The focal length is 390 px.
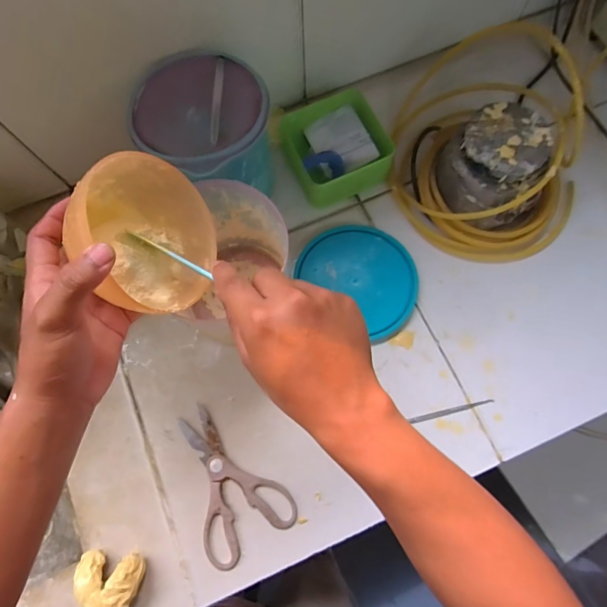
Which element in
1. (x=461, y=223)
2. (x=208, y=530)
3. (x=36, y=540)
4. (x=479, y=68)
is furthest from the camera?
(x=479, y=68)

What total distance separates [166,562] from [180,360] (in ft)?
0.788

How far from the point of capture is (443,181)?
0.540 m

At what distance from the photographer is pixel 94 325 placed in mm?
307

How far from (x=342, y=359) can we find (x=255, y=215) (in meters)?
0.293

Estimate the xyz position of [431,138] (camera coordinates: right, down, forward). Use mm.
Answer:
(189, -245, 575)

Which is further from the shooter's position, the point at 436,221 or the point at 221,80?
the point at 436,221

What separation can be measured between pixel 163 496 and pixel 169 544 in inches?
2.11

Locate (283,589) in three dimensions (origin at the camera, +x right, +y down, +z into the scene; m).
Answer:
(-0.030, 0.419, 0.568)

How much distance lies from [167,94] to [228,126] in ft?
0.303

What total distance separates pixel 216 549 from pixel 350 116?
608 millimetres

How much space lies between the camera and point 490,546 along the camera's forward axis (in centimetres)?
25.1

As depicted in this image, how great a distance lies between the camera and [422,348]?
522 mm

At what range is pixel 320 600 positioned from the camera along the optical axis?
0.588 m

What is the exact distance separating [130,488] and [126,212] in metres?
0.350

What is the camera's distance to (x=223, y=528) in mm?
465

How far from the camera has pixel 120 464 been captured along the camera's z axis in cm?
49.6

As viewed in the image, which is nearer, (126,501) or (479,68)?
(126,501)

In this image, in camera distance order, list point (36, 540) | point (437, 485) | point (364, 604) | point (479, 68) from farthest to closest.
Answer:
point (364, 604), point (479, 68), point (36, 540), point (437, 485)

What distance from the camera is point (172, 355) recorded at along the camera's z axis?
0.535 m

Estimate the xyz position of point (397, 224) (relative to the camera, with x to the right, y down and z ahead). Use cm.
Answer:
(13.9, -11.7, 57.3)

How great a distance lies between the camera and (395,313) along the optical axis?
53.0 cm

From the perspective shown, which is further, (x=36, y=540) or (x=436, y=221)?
(x=436, y=221)
